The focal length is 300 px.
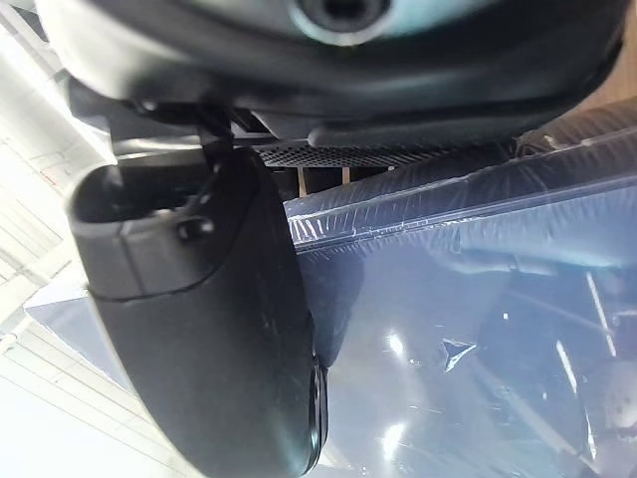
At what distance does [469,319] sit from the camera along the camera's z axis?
0.322ft

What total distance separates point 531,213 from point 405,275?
0.123 feet

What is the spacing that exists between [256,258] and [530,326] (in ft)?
0.287

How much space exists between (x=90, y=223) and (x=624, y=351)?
0.470 feet

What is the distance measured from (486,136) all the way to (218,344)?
70 millimetres

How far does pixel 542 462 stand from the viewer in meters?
0.130

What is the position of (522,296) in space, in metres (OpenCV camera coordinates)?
(0.058, 0.015, 0.089)

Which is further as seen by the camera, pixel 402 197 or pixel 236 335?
pixel 402 197

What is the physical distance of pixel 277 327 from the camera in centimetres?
7.4

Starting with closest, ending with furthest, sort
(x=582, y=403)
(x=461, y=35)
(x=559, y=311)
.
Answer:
(x=461, y=35), (x=559, y=311), (x=582, y=403)

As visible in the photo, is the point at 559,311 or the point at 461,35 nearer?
the point at 461,35

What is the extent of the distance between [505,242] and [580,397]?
7.7cm

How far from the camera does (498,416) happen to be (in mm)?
123

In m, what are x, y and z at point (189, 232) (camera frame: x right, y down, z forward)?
(-0.023, -0.002, 0.050)

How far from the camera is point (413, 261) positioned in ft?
0.301

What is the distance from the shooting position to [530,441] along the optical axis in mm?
128

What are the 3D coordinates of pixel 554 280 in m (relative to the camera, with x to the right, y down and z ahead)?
(0.064, 0.010, 0.083)

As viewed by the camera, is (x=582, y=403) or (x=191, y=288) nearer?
(x=191, y=288)

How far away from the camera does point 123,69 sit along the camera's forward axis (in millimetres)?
47

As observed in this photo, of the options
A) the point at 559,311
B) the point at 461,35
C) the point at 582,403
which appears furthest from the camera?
the point at 582,403

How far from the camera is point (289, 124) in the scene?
6.2 cm

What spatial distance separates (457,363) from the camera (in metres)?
0.110
